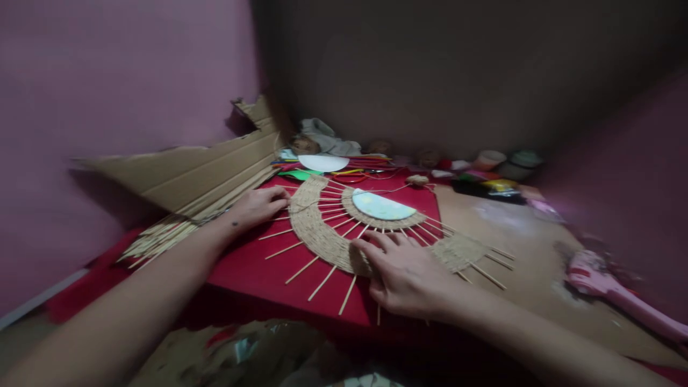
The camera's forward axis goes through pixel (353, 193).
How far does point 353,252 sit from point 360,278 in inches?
1.73

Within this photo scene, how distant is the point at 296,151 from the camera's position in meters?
0.462

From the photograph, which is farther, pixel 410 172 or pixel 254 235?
pixel 410 172

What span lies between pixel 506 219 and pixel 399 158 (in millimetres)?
344

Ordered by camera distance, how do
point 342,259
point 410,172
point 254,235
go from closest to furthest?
1. point 342,259
2. point 254,235
3. point 410,172

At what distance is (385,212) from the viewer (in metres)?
0.324

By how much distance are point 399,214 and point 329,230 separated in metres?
0.135

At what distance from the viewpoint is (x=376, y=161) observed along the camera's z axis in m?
0.499

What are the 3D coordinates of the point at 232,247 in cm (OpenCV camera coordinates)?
(-18.1, 10.8, 25.6)

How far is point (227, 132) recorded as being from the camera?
1.125 ft

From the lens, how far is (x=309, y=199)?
344mm

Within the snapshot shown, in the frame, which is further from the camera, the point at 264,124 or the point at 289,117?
the point at 289,117

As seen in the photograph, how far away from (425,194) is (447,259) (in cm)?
20.4

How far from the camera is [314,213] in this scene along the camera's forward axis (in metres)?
0.318

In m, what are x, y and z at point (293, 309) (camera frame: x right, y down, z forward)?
(-0.071, 0.186, 0.205)

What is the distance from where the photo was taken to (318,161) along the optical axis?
45.2 cm

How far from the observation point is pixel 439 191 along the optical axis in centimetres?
42.4

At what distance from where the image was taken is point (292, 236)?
0.927 feet

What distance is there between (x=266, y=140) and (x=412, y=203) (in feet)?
1.303

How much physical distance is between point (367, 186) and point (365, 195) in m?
0.065

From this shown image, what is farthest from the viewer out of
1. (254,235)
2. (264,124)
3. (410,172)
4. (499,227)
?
(410,172)

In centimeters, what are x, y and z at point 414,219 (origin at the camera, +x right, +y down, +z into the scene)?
(11.6, 6.5, 32.2)

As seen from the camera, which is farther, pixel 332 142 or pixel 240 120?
pixel 332 142
